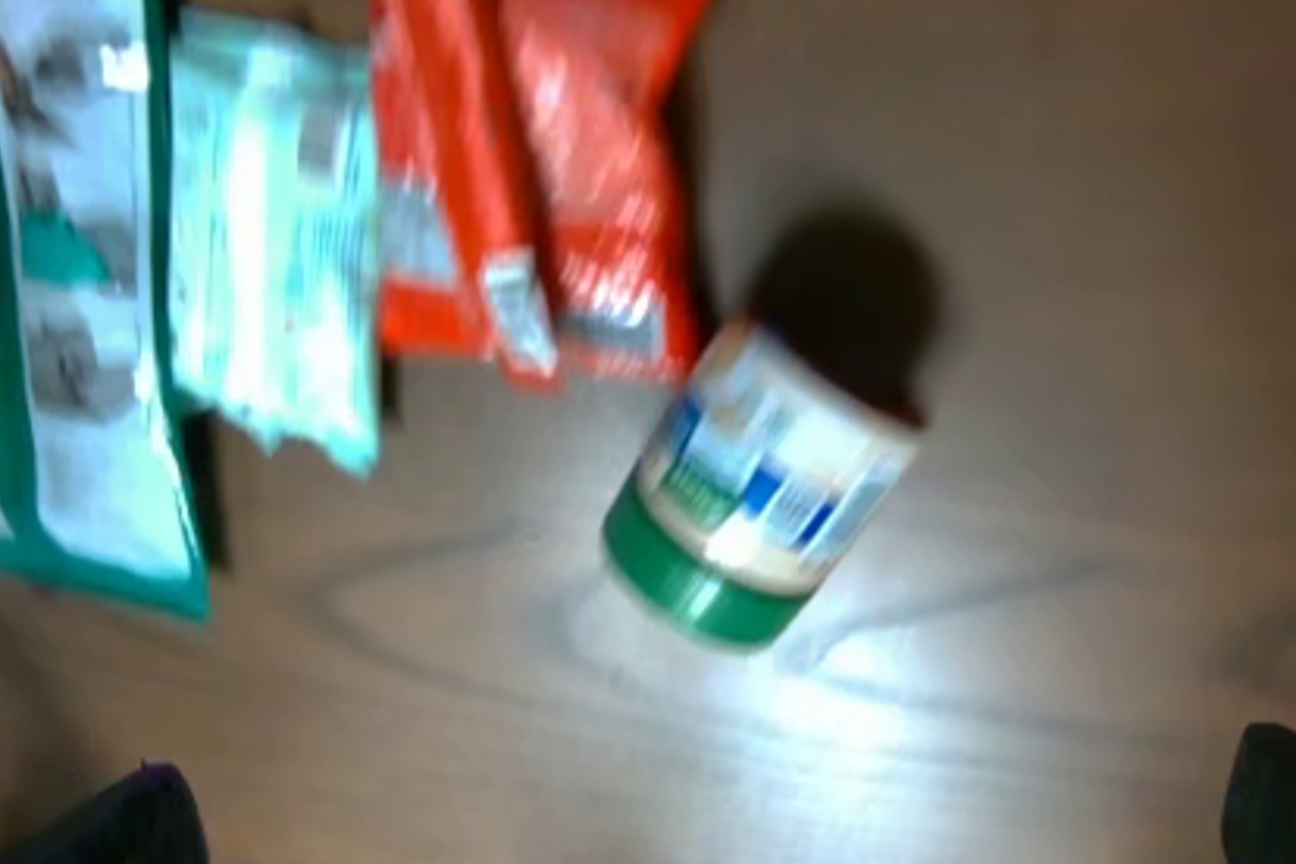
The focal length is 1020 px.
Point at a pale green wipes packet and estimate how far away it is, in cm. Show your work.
Pixel: (277, 139)
Edges: (273, 26), (273, 446)
Size in the image = 446 - 26 = 420 px
True size ≈ 13.7 cm
Distance = focal length × true size / size in the image = 1020 × 13.7 / 420 = 33.3 cm
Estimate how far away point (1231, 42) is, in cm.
27.1
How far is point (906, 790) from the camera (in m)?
0.369
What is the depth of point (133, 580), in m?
0.386
